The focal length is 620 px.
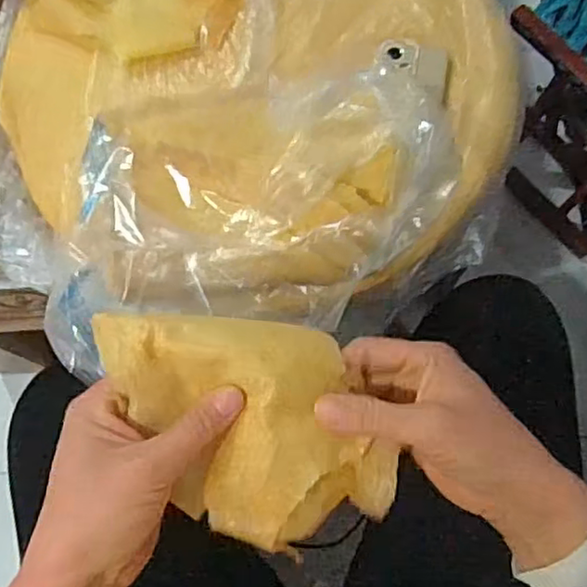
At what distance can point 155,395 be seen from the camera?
36.2 centimetres

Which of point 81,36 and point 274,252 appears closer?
point 274,252

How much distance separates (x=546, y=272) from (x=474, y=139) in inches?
24.14

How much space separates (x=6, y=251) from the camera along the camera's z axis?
615 millimetres

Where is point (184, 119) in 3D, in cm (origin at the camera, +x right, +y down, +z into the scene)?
(-9.7, -15.5, 57.0)

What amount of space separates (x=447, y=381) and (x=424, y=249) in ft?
0.776

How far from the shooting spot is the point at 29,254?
0.613 meters

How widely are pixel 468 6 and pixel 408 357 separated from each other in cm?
45.1

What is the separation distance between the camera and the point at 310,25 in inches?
26.51

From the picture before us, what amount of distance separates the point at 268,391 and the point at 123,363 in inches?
3.26

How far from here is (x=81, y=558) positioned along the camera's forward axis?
33.0 centimetres

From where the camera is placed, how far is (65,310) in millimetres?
423

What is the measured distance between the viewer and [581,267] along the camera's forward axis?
3.725 feet

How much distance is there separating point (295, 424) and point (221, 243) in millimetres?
209

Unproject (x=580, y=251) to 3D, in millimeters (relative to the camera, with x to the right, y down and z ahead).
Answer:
(537, -77, 1144)

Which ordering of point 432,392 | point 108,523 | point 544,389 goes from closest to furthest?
point 108,523 < point 432,392 < point 544,389

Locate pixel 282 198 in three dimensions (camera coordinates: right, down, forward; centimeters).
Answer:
(-0.9, -8.0, 53.5)

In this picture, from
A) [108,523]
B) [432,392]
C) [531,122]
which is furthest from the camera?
[531,122]

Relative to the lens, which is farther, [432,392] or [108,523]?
[432,392]

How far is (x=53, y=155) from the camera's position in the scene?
0.649 metres

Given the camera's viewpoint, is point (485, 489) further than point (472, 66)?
No

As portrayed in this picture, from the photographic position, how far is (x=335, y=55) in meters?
0.659
